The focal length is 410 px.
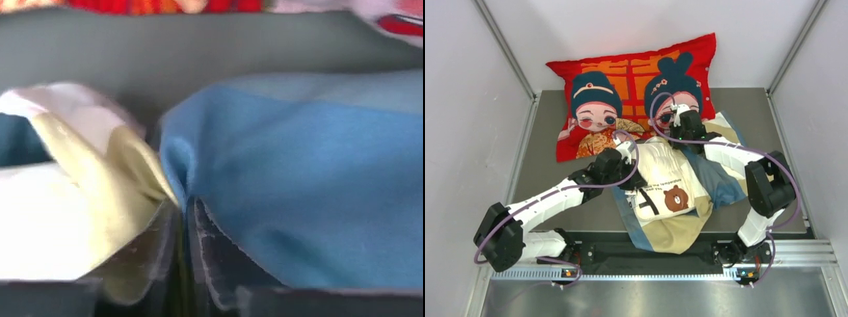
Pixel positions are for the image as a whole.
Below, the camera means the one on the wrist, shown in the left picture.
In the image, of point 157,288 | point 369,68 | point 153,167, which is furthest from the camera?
point 369,68

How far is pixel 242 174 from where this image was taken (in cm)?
17.1

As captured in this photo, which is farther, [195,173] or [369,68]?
[369,68]

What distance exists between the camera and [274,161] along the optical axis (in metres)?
0.173

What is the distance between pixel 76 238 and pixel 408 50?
182 millimetres

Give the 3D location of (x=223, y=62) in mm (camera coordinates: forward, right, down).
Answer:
(223, 6, -53)

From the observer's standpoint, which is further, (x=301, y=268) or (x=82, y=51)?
(x=82, y=51)

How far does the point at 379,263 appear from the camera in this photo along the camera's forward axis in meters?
0.161

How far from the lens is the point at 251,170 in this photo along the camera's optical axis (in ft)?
0.563

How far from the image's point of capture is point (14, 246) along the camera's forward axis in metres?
0.139

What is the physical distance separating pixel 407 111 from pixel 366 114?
0.017 metres

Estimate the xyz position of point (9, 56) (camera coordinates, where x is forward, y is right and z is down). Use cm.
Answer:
(24.3, -12.4, -6.3)

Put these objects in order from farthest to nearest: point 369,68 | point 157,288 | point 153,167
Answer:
1. point 369,68
2. point 153,167
3. point 157,288

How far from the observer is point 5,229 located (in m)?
0.141

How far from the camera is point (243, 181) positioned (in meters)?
0.171

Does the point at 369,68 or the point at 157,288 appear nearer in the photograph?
the point at 157,288

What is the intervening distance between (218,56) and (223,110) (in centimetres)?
6.0

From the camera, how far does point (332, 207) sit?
169mm

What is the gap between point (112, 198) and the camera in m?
0.140

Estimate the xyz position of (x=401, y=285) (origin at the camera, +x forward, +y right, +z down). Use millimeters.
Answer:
(158, 72, 48)

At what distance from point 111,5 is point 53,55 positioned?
0.047m

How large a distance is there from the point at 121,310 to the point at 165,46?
8.14 inches

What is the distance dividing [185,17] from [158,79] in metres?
0.038
